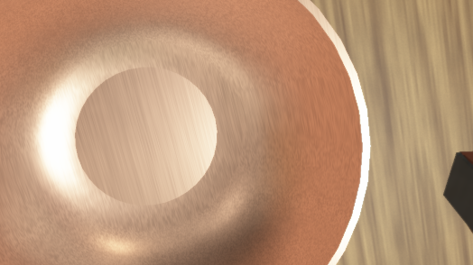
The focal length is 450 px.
The gripper must shift which way to line up with the bowl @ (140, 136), left or right?
=> left
What lateral offset do the fingertips have to make up to be aligned with point (435, 115)?
=> right: 0.135 metres
